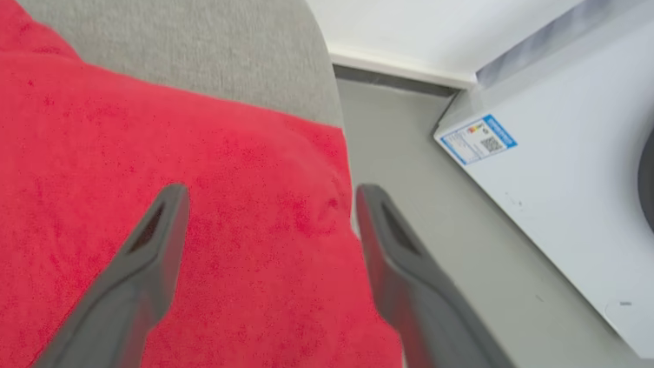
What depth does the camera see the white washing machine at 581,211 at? 86.2cm
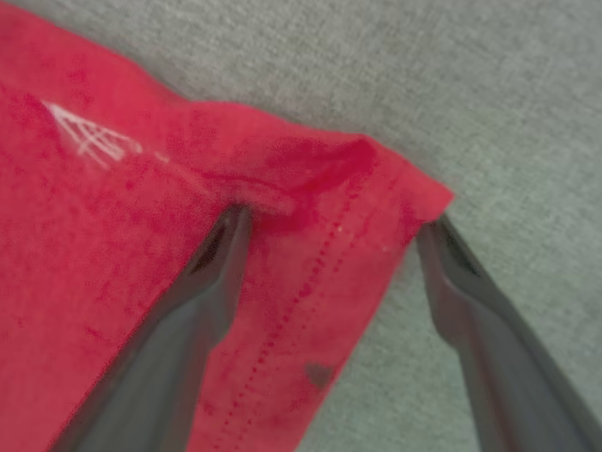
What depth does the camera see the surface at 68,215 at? 9.5cm
